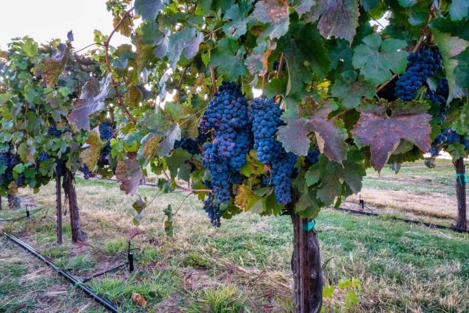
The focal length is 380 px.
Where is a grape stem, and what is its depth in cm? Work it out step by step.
Pixel: (109, 63)
Endpoints: (125, 11), (135, 123)
Size in pixels = √((135 - 125)² + (123 - 11)²) = 112 px
Physical size ≈ 23.3 cm
Distance from the camera = focal length × physical size / size in pixels = 380 × 23.3 / 112 = 79.1 cm
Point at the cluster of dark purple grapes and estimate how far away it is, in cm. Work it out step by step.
Pixel: (226, 137)
Endpoints: (220, 203), (230, 82)
Size in pixels = √((230 - 220)² + (203 - 82)²) = 121 px
Physical size ≈ 25.1 cm
Distance from the camera = focal length × physical size / size in pixels = 380 × 25.1 / 121 = 78.8 cm
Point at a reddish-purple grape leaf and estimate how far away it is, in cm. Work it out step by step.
Pixel: (392, 128)
Endpoints: (354, 137), (430, 118)
Size in pixels = √((430 - 354)² + (137 - 118)²) = 78 px
Physical size ≈ 12.6 cm
Distance from the camera = focal length × physical size / size in pixels = 380 × 12.6 / 78 = 61.4 cm
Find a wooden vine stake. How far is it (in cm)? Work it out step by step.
Pixel: (58, 208)
Endpoints: (57, 174), (60, 244)
Size in pixels = √((60 - 57)² + (244 - 174)²) = 70 px
Physical size ≈ 46.0 cm
Distance from the camera = focal length × physical size / size in pixels = 380 × 46.0 / 70 = 249.7 cm
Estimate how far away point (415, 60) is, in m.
0.674
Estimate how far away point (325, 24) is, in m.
0.623
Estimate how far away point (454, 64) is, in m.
0.632
